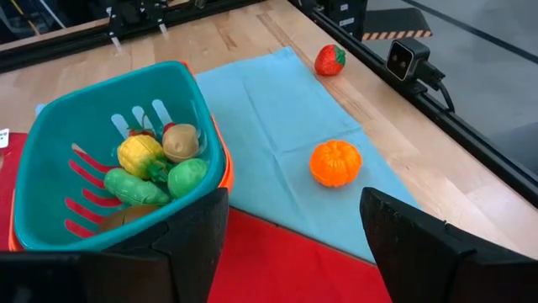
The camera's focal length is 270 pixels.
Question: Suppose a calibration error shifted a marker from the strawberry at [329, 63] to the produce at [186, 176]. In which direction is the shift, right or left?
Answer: left

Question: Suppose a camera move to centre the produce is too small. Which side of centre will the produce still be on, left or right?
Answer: left

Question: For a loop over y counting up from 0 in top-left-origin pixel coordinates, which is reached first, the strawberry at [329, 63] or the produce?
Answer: the strawberry

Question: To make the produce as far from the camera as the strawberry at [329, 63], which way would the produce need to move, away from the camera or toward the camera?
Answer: away from the camera

